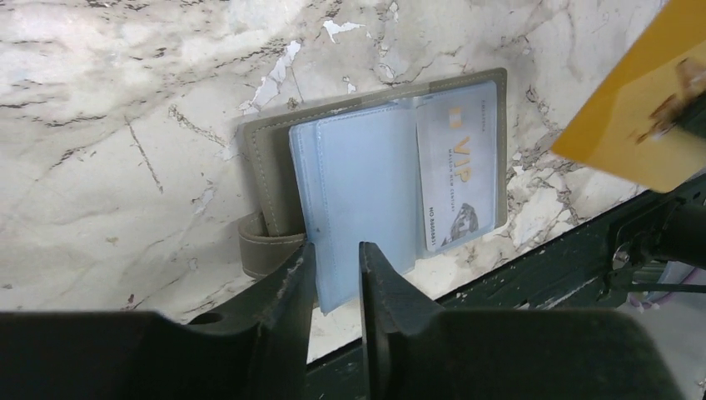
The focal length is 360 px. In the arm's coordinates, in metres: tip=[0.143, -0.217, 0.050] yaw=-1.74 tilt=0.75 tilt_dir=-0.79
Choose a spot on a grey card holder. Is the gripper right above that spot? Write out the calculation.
Grey card holder: at (270, 229)
Going straight down, the gripper lands at: (318, 233)
Error right in the picture ≈ -0.019 m
Error up in the picture ≈ 0.002 m
Picture right, in the arm's axes = (cos(yaw), sin(yaw)) = (cos(-1.74), sin(-1.74)) = (-0.168, -0.986)
Picture up, in the arm's axes = (-sin(yaw), cos(yaw)) = (0.986, -0.168)
Move = error right * picture right + error up * picture up = -0.019 * (-0.168, -0.986) + 0.002 * (0.986, -0.168) = (0.005, 0.018) m
Goal = tip + move = (0.143, -0.217) + (0.005, 0.018) = (0.148, -0.199) m
Length of the move = sqrt(0.005^2 + 0.018^2) = 0.019 m
Lined up (within 0.02 m)? 0.019 < 0.02, so yes
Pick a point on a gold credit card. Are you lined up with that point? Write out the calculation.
Gold credit card: at (623, 137)
Going straight down, the gripper lands at: (318, 233)
Error right in the picture ≈ 0.097 m
Error up in the picture ≈ 0.046 m
Picture right, in the arm's axes = (cos(yaw), sin(yaw)) = (cos(-1.74), sin(-1.74)) = (-0.168, -0.986)
Picture up, in the arm's axes = (-sin(yaw), cos(yaw)) = (0.986, -0.168)
Move = error right * picture right + error up * picture up = 0.097 * (-0.168, -0.986) + 0.046 * (0.986, -0.168) = (0.029, -0.103) m
Goal = tip + move = (0.143, -0.217) + (0.029, -0.103) = (0.172, -0.320) m
Length of the move = sqrt(0.029^2 + (-0.103)^2) = 0.107 m
Lined up (within 0.02 m)? 0.107 >= 0.02, so no
